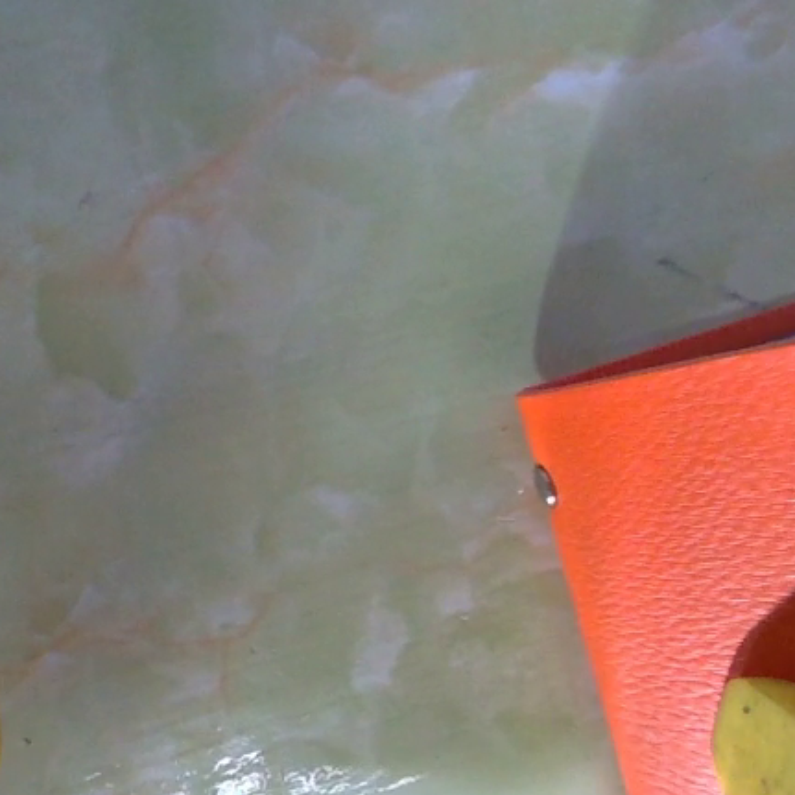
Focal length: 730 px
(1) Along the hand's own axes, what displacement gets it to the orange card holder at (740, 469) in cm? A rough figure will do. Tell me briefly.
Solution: Roughly 4 cm right, 3 cm up and 0 cm forward.
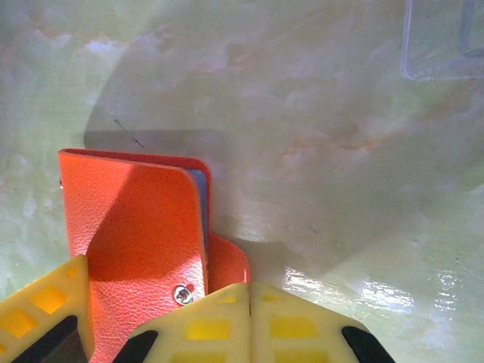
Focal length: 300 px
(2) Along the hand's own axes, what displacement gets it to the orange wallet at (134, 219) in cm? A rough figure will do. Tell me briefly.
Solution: Roughly 4 cm left, 1 cm up and 3 cm forward.
